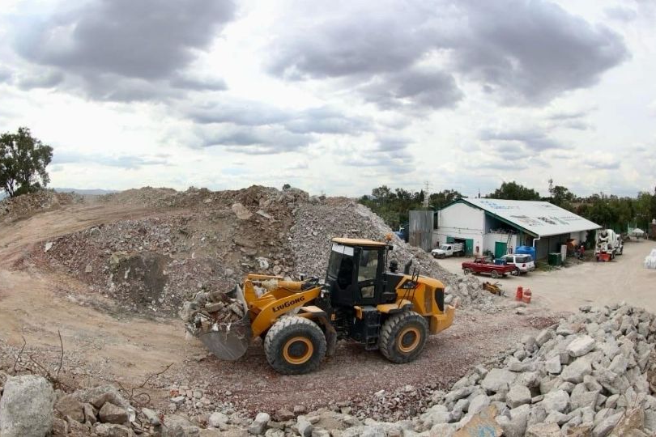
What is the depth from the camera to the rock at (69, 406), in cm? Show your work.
Edge pixels: (54, 407), (83, 407)
True size parallel to the image plane ≈ 29.6 cm
Apparent size = 83 - 54 = 29 px
Focal length ≈ 530 px
Depth = focal length * true size / apparent size = 530 * 29.6 / 29 = 541.0 cm
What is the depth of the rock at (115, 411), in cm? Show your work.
Edge pixels: (98, 412), (129, 415)
True size parallel to the image plane ≈ 35.2 cm
Apparent size = sqrt((129 - 98)^2 + (415 - 412)^2) = 31 px
Depth = focal length * true size / apparent size = 530 * 35.2 / 31 = 601.8 cm
